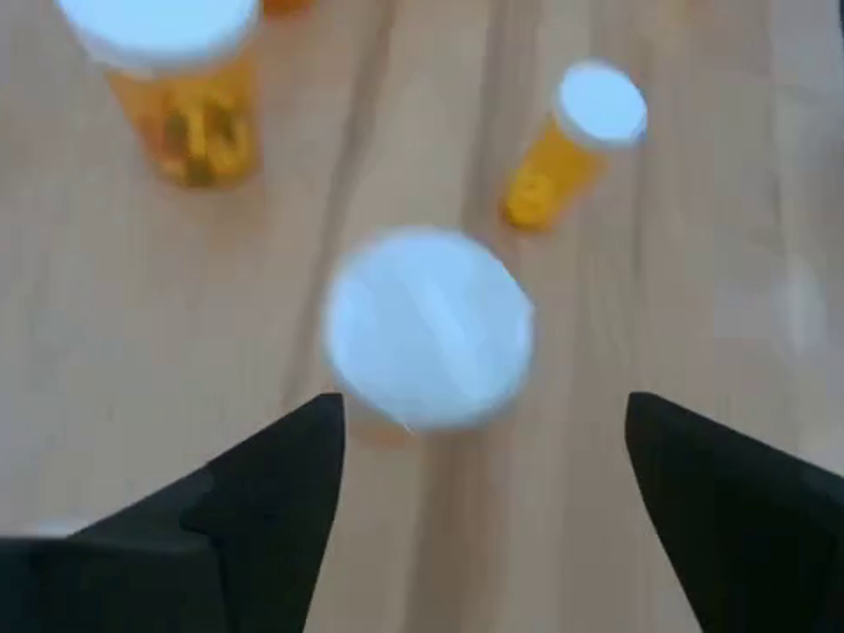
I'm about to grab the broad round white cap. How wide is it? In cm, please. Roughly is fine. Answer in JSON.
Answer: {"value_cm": 5}
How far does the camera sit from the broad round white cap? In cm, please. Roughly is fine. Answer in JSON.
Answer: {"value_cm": 12}
